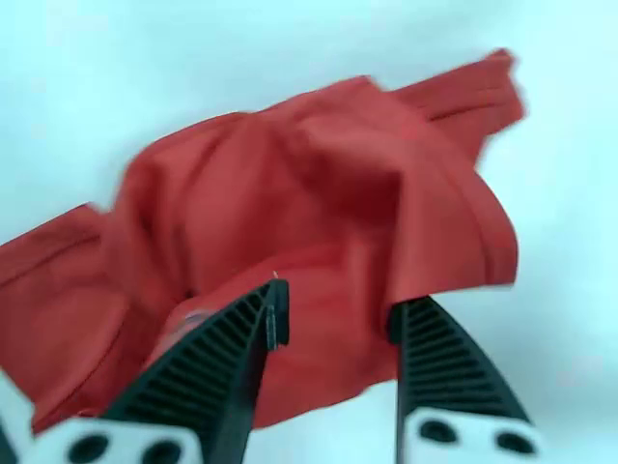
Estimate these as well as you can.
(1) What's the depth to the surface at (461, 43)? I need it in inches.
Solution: approx. 7.9 inches
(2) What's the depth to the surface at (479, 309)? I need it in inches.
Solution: approx. 9.2 inches
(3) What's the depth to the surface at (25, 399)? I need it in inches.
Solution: approx. 10.4 inches
